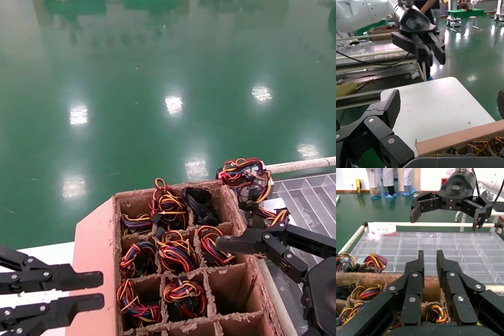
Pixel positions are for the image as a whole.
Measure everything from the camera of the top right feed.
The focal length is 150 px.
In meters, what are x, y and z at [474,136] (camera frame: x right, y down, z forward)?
(0.150, 0.142, 0.400)

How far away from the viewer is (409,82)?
1678 millimetres

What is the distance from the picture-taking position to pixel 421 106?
0.87 meters

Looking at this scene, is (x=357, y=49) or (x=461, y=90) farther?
(x=357, y=49)

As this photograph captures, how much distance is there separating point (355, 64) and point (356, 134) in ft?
4.68

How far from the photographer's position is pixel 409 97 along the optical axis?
0.95 meters

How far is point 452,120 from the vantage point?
2.447 feet

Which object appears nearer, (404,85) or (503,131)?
(503,131)

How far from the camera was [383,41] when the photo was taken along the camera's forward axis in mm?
1725

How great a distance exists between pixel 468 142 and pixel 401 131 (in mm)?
413

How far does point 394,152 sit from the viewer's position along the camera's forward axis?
0.251 ft

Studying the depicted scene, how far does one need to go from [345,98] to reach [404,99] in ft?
2.77

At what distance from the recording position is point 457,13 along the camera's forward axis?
14.897 feet

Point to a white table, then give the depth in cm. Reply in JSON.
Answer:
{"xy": [436, 105], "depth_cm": 86.1}

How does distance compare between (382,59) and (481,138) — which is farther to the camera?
(382,59)

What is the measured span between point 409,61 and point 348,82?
28.15 inches

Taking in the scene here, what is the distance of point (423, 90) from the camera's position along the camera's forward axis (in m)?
1.00

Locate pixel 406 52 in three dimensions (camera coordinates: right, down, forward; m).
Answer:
(-0.114, -0.279, 1.403)
